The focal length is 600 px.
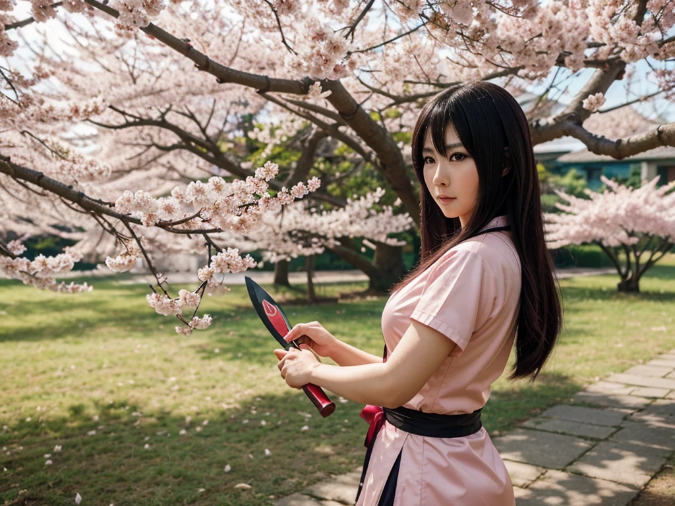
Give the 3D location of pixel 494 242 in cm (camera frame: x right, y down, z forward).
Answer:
(35, -2, 135)

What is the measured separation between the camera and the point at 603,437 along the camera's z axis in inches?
164

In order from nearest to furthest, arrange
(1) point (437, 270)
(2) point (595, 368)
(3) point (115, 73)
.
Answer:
(1) point (437, 270) → (2) point (595, 368) → (3) point (115, 73)

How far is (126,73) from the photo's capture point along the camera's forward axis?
7895 mm

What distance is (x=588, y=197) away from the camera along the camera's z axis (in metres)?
23.9

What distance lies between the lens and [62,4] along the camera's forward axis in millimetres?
2760

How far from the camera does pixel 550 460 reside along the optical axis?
3758 mm

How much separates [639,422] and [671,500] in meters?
1.49

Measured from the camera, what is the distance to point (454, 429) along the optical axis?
1444 millimetres

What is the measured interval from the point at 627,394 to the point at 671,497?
2.34 m

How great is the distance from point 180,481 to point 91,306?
924cm

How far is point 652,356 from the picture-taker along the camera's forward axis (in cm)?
671

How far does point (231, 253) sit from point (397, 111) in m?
10.4

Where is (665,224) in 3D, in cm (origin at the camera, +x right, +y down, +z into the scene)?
(638, -56, 1172)

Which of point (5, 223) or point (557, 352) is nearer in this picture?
point (557, 352)

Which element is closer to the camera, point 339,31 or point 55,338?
point 339,31

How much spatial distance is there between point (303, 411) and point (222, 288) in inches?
108

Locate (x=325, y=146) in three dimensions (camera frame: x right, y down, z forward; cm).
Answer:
(-25, -231, 1310)

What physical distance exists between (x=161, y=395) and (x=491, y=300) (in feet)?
16.1

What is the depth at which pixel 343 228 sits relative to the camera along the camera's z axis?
37.4ft

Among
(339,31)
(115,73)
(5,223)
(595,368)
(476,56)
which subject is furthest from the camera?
(5,223)

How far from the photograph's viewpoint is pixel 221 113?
10758mm

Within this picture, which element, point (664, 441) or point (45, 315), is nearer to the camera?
point (664, 441)
